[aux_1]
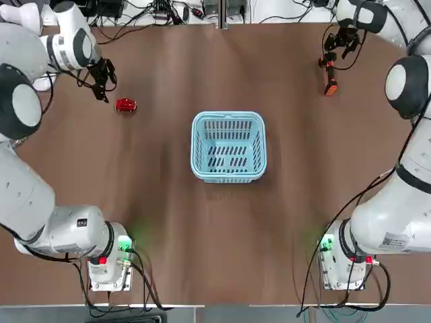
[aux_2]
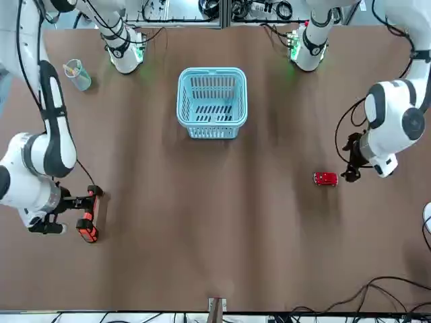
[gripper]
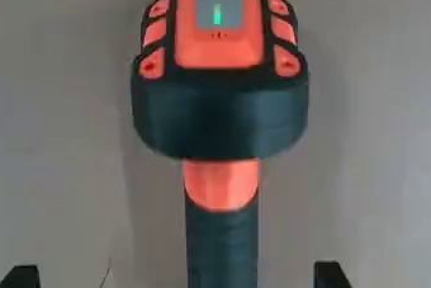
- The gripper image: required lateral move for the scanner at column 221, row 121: right
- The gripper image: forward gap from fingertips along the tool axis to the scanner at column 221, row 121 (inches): 0.9
